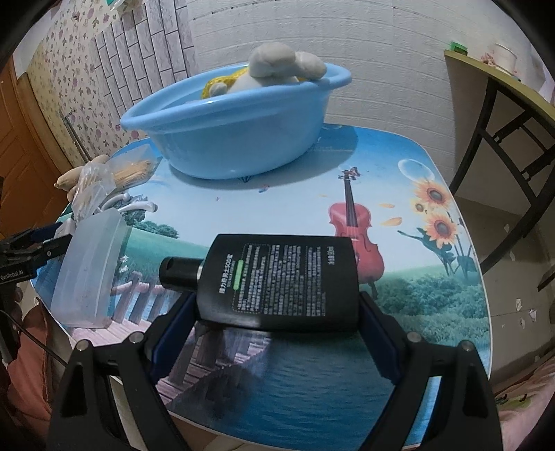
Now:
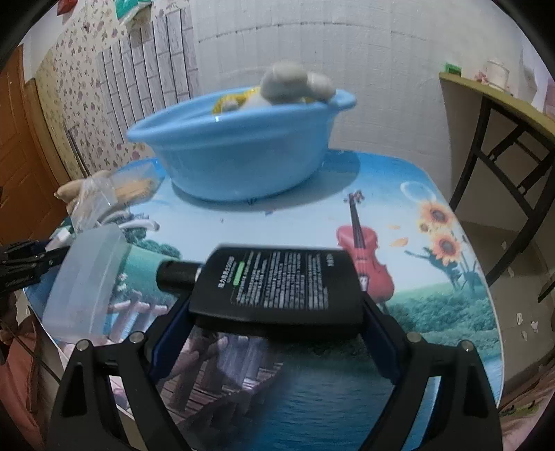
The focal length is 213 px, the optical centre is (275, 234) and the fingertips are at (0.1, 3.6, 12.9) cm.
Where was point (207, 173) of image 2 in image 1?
[201, 154]
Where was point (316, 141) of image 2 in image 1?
[310, 118]
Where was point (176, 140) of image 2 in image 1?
[169, 124]
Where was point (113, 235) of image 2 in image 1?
[113, 220]
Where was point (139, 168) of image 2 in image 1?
[136, 150]
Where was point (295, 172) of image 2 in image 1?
[289, 149]
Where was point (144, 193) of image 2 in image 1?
[142, 175]
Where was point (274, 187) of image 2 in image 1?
[269, 164]
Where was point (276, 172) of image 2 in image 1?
[269, 150]
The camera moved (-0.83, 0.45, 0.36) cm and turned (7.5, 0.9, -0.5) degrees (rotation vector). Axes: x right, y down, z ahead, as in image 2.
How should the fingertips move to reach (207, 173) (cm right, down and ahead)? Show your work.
In image 1: (201, 154)
Lens distortion: too large to triangulate
Depth by eye ≈ 16.9 cm
Right of the camera ≈ -5.7 cm
Down from the camera ≈ -5.1 cm
From the fingertips = (right, down, depth) - fingertips = (-5.7, -5.1, 16.9) - (0.1, 3.6, 12.9) = (-5.8, -8.7, 4.0) cm
Between the fingers? no
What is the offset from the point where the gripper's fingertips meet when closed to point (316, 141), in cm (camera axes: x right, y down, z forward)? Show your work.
In image 1: (310, 118)
Lens distortion: too large to triangulate
Depth by eye ≈ 17.4 cm
Right of the camera ≈ 3.7 cm
Down from the camera ≈ -8.2 cm
From the fingertips = (right, down, depth) - fingertips = (3.7, -8.2, 17.4) - (0.1, 3.6, 12.9) = (3.6, -11.8, 4.5) cm
Between the fingers? no
